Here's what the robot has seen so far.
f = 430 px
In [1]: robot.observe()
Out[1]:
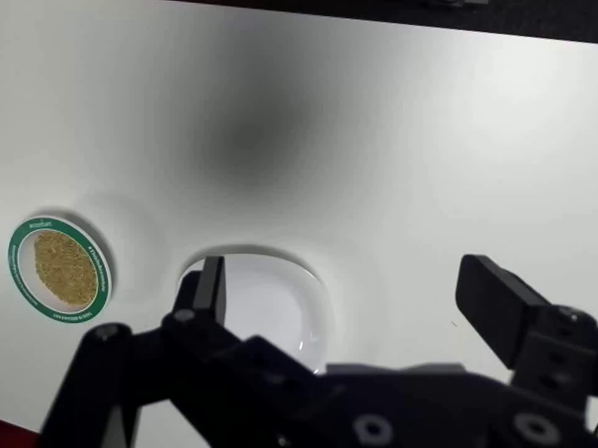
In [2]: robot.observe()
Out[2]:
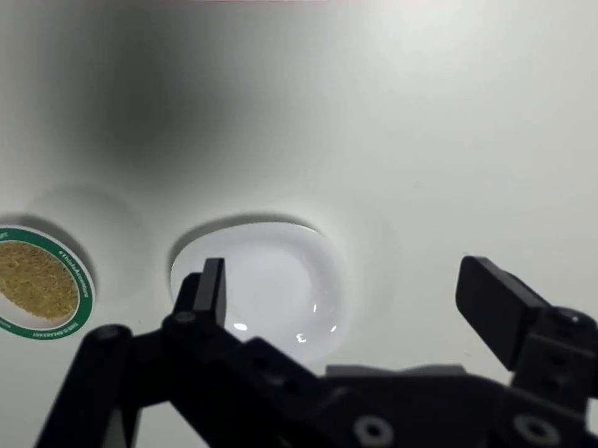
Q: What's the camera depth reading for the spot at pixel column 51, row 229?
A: 0.496 m
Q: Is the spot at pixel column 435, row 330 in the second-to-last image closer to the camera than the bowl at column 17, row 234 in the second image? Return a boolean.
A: false
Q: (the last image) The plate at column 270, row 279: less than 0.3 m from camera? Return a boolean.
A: false
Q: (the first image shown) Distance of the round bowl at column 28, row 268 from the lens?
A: 0.581 m
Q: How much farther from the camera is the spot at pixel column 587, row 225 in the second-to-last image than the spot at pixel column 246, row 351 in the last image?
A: 0.386 m
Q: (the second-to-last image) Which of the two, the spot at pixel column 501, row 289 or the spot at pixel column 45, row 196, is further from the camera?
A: the spot at pixel column 45, row 196
